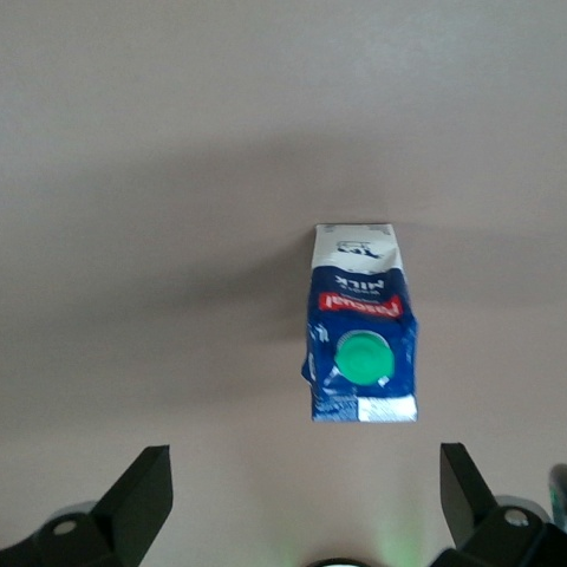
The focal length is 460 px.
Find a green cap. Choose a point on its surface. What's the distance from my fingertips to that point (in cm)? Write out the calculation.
Where the fingertips would meet: pixel (305, 451), depth ≈ 16.4 cm
Green cap: pixel (363, 357), depth ≈ 27.6 cm
Forward = object depth − fingertip depth = 27.6 − 16.4 = 11.2 cm
Right of the fingertips ≈ 2.7 cm
Down from the fingertips ≈ -1.6 cm
Total distance = √(forward² + right² + down²) = √(11.2² + 2.7² + (-1.6)²) = 11.6 cm
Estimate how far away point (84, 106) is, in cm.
40.9
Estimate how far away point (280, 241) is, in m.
0.46
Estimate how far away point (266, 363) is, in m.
0.51
